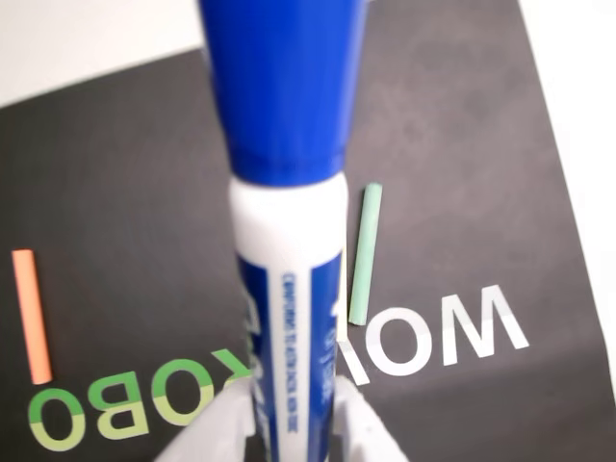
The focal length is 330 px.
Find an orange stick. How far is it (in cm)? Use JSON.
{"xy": [24, 267], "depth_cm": 20.3}
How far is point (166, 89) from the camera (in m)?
0.201
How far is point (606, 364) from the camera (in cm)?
19.5
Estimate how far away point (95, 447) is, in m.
0.207
